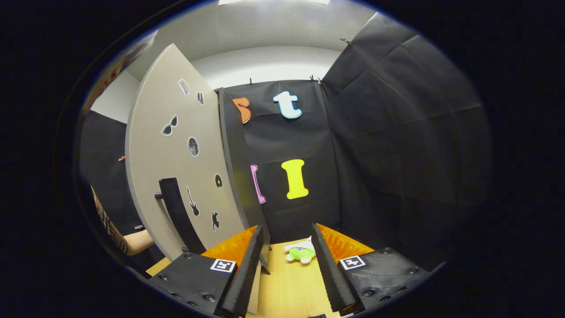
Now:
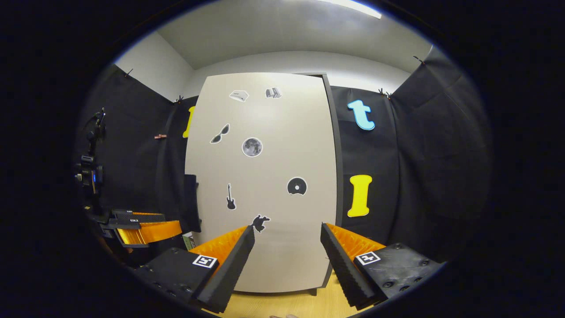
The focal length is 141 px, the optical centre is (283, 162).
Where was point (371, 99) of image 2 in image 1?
[299, 87]
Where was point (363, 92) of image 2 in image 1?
[292, 83]
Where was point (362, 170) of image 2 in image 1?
[293, 155]
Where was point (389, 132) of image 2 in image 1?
[319, 116]
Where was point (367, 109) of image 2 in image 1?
[294, 98]
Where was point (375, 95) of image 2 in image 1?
[305, 83]
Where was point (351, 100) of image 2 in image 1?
[277, 93]
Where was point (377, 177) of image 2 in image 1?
[310, 159]
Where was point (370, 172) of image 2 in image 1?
[301, 156]
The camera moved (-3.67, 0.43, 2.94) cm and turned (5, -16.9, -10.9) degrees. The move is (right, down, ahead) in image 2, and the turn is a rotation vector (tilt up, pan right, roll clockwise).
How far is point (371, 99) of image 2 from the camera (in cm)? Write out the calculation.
Match in image 1: (299, 87)
Lens distortion: too large to triangulate
Estimated depth: about 21.3 cm
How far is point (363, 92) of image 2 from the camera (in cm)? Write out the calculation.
Match in image 1: (292, 83)
Lens distortion: too large to triangulate
Estimated depth: about 21.7 cm
